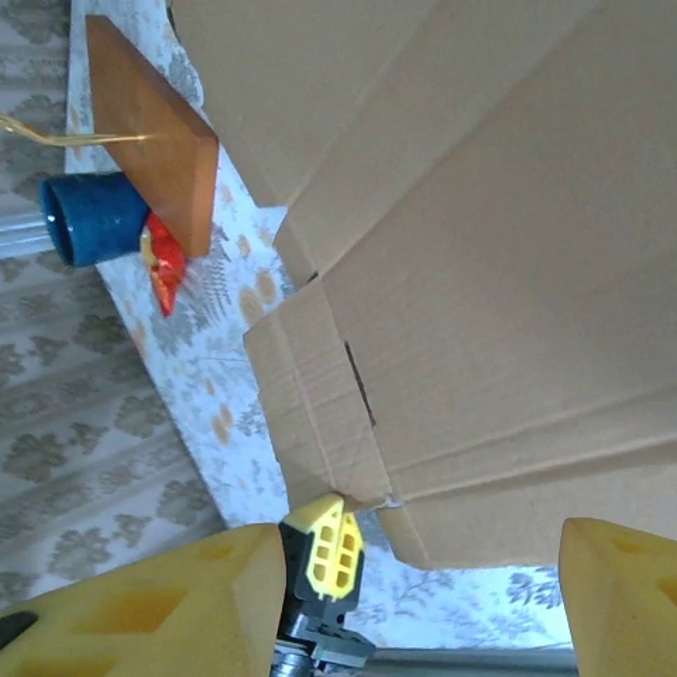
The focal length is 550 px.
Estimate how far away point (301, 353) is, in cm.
39.2
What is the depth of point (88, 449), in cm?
75.4
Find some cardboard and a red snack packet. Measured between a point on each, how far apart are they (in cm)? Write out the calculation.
Cardboard: pixel (588, 309), depth: about 22.8 cm
Red snack packet: pixel (162, 254), depth: about 51.4 cm
Offset across the image: about 31.6 cm
Depth offset = 51.4 - 22.8 = 28.6 cm
Distance = sqrt(offset across the image^2 + depth offset^2) = sqrt(31.6^2 + 28.6^2) = 42.6 cm
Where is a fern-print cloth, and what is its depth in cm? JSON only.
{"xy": [488, 607], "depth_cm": 37.2}
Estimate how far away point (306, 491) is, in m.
0.413
